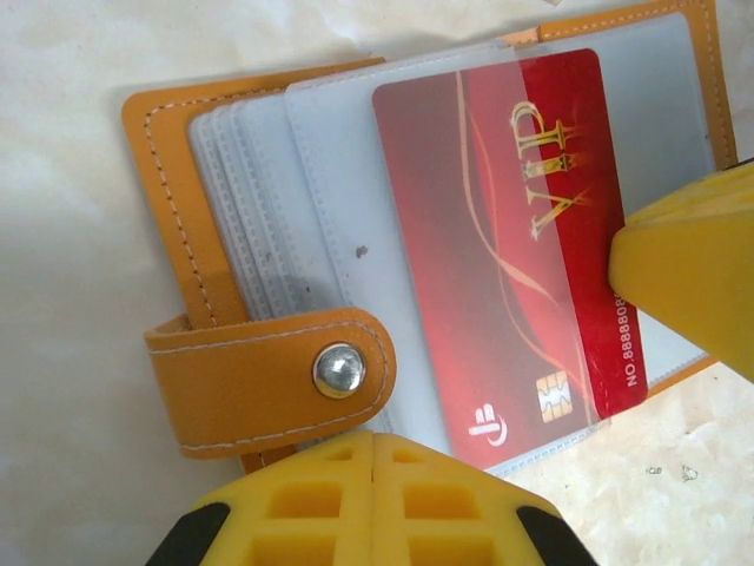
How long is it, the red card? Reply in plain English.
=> At its longest, the red card measures roughly 8 cm.
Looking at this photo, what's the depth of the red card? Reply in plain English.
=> The red card is at a depth of 10 cm.
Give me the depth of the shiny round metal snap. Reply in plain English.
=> The camera is separated from the shiny round metal snap by 8 cm.
